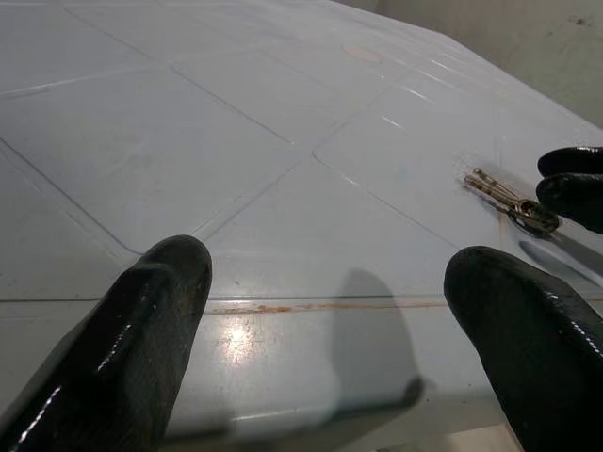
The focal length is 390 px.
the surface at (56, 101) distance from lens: 16.6 cm
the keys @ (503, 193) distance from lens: 23.0 cm
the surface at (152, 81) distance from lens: 21.2 cm
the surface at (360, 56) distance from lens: 41.3 cm
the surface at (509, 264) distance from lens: 8.1 cm
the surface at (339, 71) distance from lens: 34.2 cm
